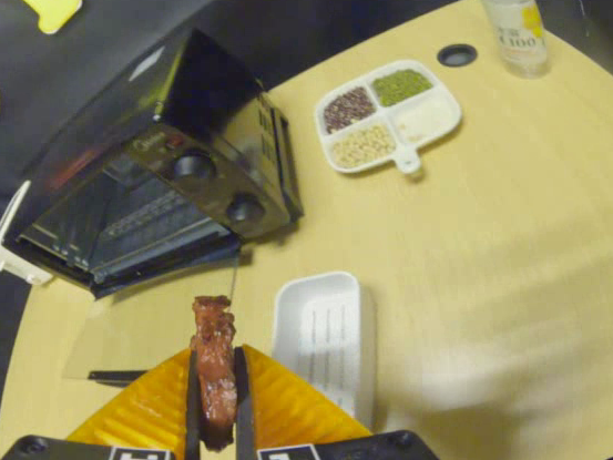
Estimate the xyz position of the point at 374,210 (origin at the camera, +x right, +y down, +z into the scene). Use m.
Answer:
(0.068, -0.022, 0.351)

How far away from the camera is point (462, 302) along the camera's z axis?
25.3 centimetres

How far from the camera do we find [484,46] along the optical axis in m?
0.375

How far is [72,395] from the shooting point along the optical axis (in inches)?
14.97

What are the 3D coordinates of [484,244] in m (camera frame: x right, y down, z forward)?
(0.151, 0.015, 0.271)

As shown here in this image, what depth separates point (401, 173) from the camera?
0.356 metres

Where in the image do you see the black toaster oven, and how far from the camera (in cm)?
(176, 172), 26.2 cm

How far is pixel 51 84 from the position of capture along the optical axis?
0.515 meters

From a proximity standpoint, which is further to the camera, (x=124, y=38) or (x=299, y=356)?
(x=124, y=38)

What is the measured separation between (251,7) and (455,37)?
34.0cm

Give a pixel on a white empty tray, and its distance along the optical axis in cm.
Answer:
(329, 338), 27.5 cm

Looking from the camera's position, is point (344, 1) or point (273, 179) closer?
point (273, 179)

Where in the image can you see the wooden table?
[553, 272]

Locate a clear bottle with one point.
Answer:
(511, 11)

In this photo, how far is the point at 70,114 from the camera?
580 millimetres

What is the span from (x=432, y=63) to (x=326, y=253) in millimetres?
325

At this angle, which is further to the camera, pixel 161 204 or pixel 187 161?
pixel 161 204

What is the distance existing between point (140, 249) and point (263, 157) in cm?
22.4

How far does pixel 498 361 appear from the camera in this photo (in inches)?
8.16

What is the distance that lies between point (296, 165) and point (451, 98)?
218mm

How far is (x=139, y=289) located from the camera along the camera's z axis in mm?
457
